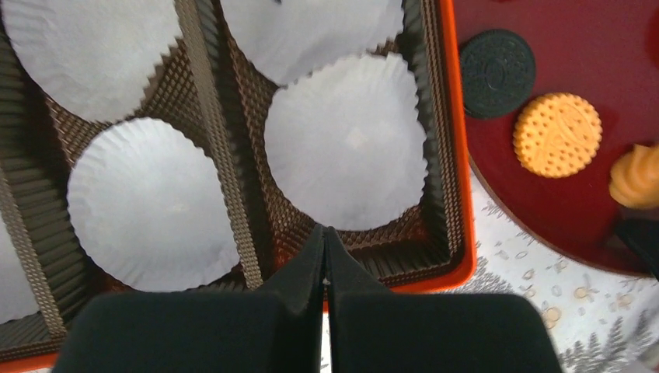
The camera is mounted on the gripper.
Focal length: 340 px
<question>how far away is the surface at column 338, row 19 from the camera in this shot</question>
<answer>Depth: 18.5 centimetres.</answer>
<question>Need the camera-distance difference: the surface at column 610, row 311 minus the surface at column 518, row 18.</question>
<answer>It's 4.4 centimetres farther away.</answer>
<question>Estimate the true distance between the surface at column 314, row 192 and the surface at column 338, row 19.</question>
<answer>Best guess: 9.8 centimetres.</answer>
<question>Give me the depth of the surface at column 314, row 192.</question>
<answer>I'd estimate 19.7 centimetres.</answer>
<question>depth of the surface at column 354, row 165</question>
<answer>Approximately 19.3 centimetres.</answer>
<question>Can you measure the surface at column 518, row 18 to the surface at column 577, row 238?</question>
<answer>My estimate is 14.1 centimetres.</answer>
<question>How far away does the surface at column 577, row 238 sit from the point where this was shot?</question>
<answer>About 21.3 centimetres from the camera.</answer>
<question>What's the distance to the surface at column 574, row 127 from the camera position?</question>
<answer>Somewhere near 18.9 centimetres.</answer>
